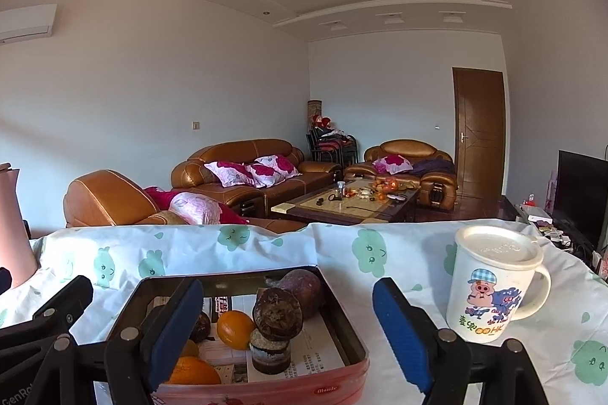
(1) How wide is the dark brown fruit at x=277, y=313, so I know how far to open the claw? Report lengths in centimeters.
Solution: Approx. 3.8 cm.
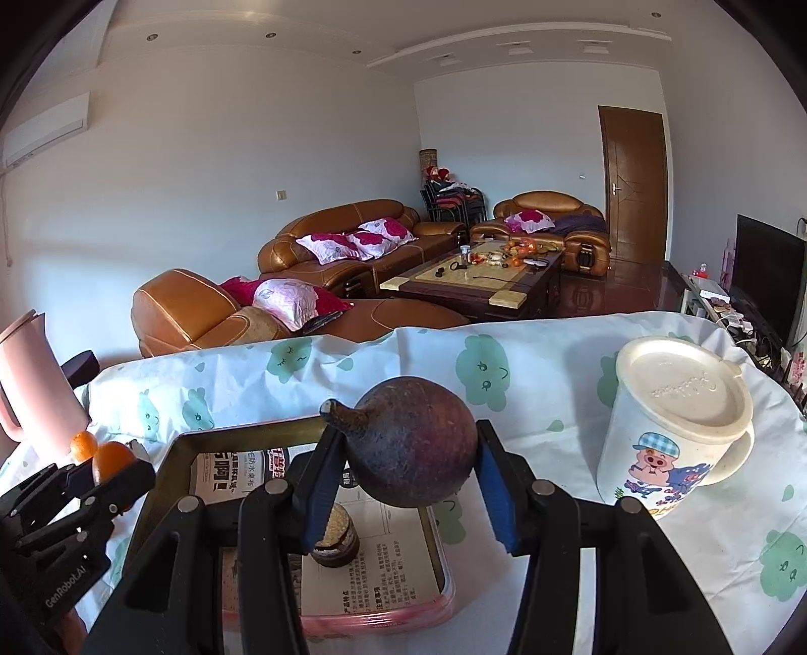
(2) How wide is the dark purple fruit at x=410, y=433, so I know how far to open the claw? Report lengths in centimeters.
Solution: Approx. 4.5 cm.
